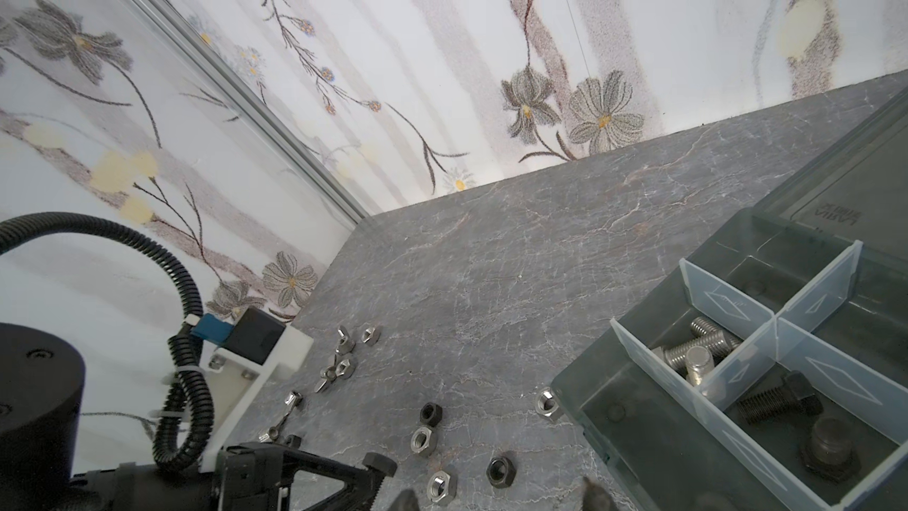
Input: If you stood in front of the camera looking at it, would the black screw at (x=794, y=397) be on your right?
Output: No
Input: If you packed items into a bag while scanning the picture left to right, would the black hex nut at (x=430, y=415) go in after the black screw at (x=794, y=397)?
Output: No
